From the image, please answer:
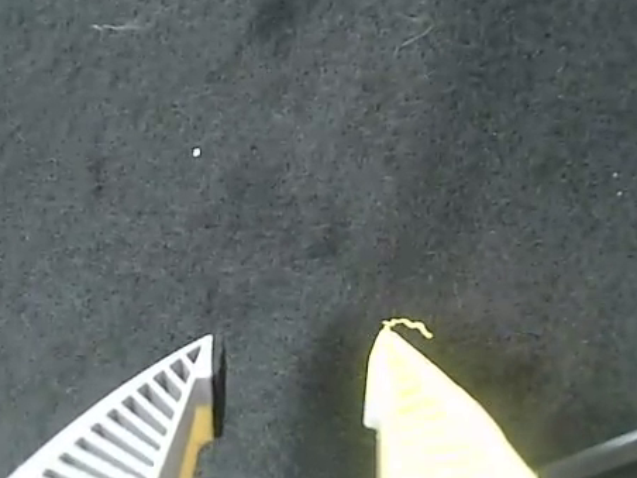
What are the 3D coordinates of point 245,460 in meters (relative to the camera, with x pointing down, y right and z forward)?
(0.051, -0.017, 0.145)

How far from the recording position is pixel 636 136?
148 mm

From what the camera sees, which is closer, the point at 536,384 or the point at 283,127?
the point at 536,384

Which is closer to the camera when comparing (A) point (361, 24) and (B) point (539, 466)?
(B) point (539, 466)

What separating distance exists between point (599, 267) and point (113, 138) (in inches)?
4.79

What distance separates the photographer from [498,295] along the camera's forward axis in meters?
0.145

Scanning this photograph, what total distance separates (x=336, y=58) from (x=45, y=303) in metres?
0.098

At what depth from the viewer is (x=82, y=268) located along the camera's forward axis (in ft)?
0.533

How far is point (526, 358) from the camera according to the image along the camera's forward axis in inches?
5.55

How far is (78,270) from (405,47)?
0.328 feet

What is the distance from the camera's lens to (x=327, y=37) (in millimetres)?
165

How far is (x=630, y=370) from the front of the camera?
138 millimetres

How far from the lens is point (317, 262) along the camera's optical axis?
0.500ft

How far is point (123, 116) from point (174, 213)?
0.032 metres

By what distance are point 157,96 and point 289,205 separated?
49mm

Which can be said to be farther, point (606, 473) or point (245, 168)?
point (245, 168)

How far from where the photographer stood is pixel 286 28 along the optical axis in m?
0.167

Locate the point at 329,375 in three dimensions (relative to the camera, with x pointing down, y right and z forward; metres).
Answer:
(0.031, 0.002, 0.146)

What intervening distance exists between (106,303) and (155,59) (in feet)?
0.220

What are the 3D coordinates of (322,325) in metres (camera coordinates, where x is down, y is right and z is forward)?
(0.020, 0.001, 0.149)

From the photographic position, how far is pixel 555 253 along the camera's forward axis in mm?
145
